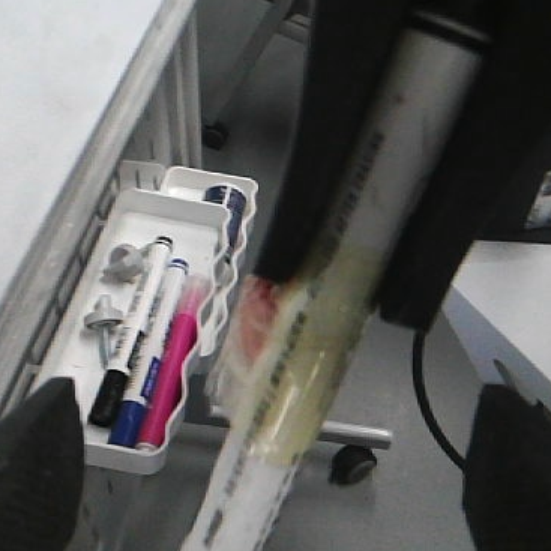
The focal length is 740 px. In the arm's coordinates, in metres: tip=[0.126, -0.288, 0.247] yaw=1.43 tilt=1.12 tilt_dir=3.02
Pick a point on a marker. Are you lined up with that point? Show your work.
Marker: pixel (287, 434)
Where the gripper would land if it went straight down: (274, 526)
Error right in the image ≈ 0.002 m
Error up in the image ≈ 0.011 m
Image right, in the arm's axes = (cos(yaw), sin(yaw)) = (cos(1.43), sin(1.43)) = (0.140, 0.990)
Image up, in the arm's axes = (-sin(yaw), cos(yaw)) = (-0.990, 0.140)
Move = error right × image right + error up × image up = 0.002 × (0.140, 0.990) + 0.011 × (-0.990, 0.140) = (-0.011, 0.004) m
Target = tip + move = (0.126, -0.288) + (-0.011, 0.004) = (0.115, -0.284) m
Length of the move = √((-0.011)² + 0.004²) = 0.012 m
Lined up (within 0.02 m)? 0.012 < 0.02, so yes
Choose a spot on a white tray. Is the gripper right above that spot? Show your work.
White tray: pixel (141, 458)
Where the gripper would land if it went straight down: (274, 526)
Error right in the image ≈ -0.071 m
Error up in the image ≈ 0.133 m
Image right, in the arm's axes = (cos(yaw), sin(yaw)) = (cos(1.43), sin(1.43)) = (0.140, 0.990)
Image up, in the arm's axes = (-sin(yaw), cos(yaw)) = (-0.990, 0.140)
Move = error right × image right + error up × image up = -0.071 × (0.140, 0.990) + 0.133 × (-0.990, 0.140) = (-0.142, -0.052) m
Target = tip + move = (0.126, -0.288) + (-0.142, -0.052) = (-0.016, -0.340) m
Length of the move = √((-0.142)² + (-0.052)²) = 0.151 m
Lined up (within 0.02 m)? 0.151 ≥ 0.02, so no
